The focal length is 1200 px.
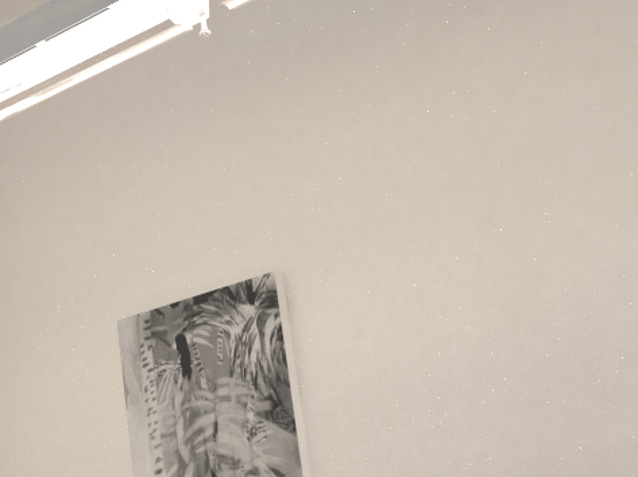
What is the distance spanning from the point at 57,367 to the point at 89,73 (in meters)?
2.32

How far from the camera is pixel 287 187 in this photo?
4.14m

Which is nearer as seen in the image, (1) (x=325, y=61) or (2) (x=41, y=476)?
(1) (x=325, y=61)

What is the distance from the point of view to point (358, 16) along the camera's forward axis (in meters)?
4.09

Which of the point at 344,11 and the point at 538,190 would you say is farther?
the point at 344,11

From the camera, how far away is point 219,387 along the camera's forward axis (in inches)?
162

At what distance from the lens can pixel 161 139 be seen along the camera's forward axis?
4.50 metres

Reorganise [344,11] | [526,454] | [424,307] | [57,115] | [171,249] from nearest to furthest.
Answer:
[526,454] < [424,307] < [344,11] < [171,249] < [57,115]

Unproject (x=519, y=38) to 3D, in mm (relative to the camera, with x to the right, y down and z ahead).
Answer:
(611, -608, 3740)

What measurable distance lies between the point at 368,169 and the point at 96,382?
138 cm

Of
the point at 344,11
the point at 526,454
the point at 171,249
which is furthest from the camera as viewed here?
the point at 171,249

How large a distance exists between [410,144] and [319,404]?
0.90 metres

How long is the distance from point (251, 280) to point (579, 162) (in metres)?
1.18

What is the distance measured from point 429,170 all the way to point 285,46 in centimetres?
77

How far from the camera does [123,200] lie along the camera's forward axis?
15.0 ft

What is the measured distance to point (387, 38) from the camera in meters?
4.01

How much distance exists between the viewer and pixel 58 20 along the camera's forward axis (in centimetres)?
245

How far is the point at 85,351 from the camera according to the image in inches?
179

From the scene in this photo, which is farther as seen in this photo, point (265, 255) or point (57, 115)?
point (57, 115)

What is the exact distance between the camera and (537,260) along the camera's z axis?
3.59 m

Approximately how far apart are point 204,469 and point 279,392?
409 millimetres

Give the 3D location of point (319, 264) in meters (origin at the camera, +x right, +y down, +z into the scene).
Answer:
(0.00, 0.09, 4.02)

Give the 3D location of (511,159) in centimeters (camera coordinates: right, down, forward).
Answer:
(58, -24, 369)
